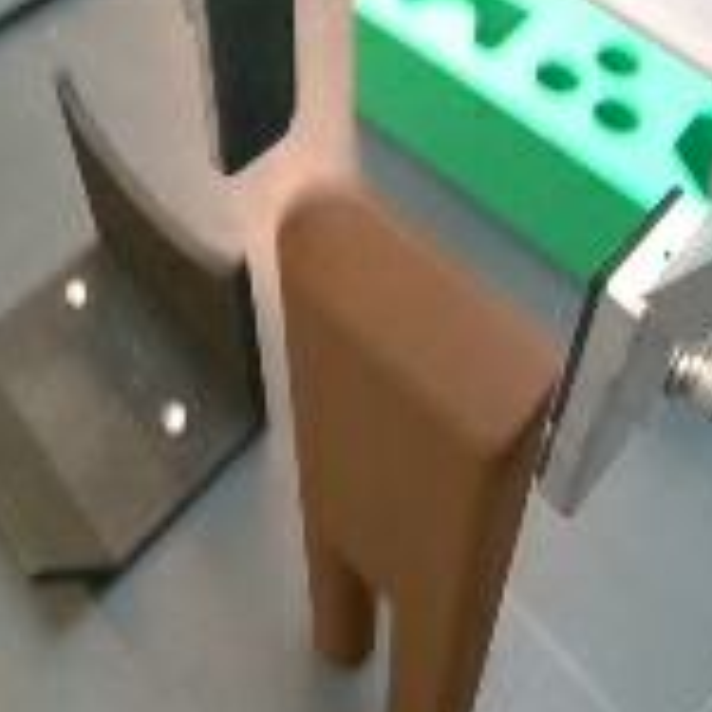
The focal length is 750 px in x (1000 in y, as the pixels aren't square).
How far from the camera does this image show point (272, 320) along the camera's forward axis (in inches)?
13.67

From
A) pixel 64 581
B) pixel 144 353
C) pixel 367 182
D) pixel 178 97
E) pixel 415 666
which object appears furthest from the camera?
pixel 178 97

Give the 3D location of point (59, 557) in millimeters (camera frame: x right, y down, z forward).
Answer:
(-105, 54, 259)

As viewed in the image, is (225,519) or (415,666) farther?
(225,519)

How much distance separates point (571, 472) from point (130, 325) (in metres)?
0.25

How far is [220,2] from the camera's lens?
144 mm

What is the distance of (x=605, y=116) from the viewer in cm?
35.0

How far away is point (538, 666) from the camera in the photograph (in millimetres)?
266

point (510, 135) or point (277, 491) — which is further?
point (510, 135)

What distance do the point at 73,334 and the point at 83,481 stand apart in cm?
6.1

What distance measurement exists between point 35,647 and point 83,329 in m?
0.11

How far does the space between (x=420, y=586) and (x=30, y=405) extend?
0.684ft

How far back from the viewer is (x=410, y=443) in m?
0.15

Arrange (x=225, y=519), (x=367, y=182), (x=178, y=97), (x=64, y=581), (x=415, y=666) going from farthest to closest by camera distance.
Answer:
(x=178, y=97), (x=367, y=182), (x=225, y=519), (x=64, y=581), (x=415, y=666)

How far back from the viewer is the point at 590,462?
0.13 meters

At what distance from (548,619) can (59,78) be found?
0.843 feet

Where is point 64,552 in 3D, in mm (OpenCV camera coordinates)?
(-105, 53, 262)

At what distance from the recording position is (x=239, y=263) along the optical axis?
262 millimetres

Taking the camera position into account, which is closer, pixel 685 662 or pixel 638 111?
pixel 685 662

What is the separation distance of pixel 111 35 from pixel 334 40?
13.6 cm

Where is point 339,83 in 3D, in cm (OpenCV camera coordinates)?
(-1.0, -11.6, 43.3)

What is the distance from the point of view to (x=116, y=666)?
26.6 centimetres

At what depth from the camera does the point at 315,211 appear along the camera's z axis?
161mm
